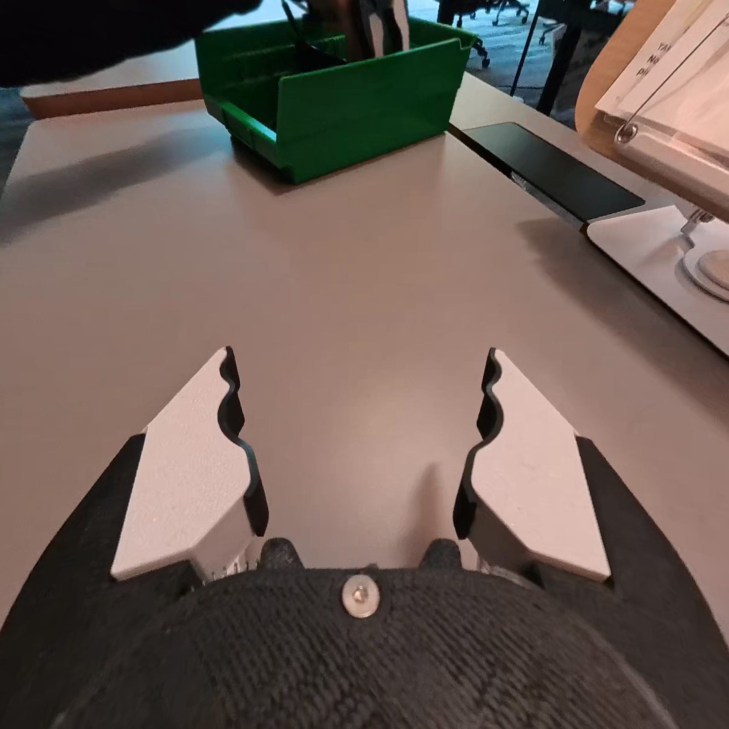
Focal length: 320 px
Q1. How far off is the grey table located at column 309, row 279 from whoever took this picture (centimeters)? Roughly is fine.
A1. 30

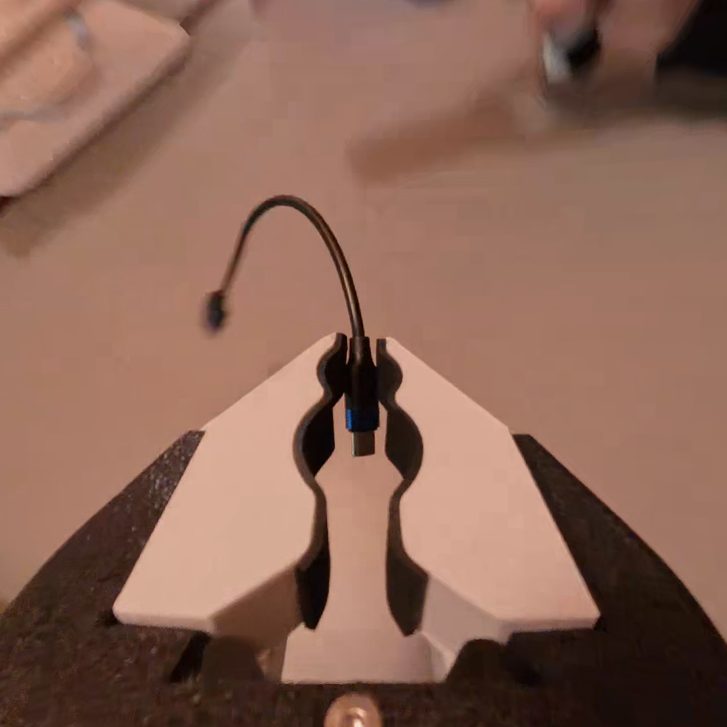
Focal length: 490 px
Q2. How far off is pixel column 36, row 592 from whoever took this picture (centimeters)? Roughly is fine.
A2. 6

